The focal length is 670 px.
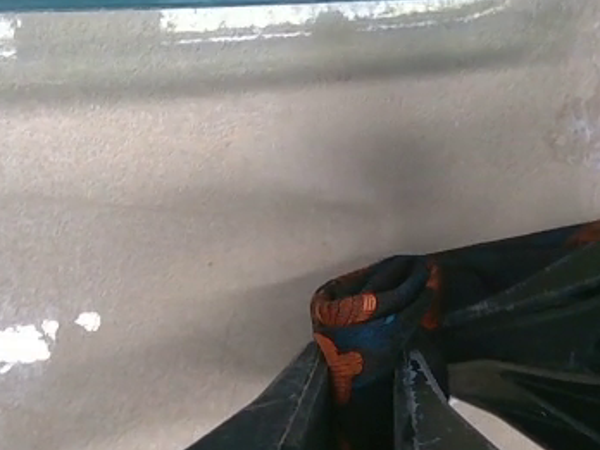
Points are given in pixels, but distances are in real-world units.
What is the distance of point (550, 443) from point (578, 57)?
0.395ft

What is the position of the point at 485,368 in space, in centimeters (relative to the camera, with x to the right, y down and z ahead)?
(4.5, 3.5, 16.0)

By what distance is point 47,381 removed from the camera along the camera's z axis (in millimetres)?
188

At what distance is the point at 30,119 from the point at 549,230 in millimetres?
154

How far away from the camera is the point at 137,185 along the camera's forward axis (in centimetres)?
18.6

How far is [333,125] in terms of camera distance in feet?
0.635

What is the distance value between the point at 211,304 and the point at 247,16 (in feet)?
0.260

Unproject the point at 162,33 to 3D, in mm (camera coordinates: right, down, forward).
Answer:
(-35, -49, 182)

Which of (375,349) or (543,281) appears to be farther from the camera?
(543,281)

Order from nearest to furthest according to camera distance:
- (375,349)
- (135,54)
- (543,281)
(375,349) → (543,281) → (135,54)

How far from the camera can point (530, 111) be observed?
8.07 inches

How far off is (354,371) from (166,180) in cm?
8.7

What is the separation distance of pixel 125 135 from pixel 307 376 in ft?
0.309

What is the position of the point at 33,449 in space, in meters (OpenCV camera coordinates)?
(-0.071, 0.060, 0.190)

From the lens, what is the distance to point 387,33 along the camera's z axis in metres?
0.193

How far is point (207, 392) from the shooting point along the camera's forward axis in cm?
19.7

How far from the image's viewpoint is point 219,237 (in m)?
0.192

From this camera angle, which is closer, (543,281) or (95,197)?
(543,281)

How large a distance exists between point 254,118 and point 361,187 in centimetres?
3.6

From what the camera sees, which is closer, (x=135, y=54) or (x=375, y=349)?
(x=375, y=349)

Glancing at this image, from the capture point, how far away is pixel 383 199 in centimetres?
20.0

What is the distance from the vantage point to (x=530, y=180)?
208 millimetres

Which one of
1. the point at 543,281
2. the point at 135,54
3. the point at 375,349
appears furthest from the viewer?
the point at 135,54
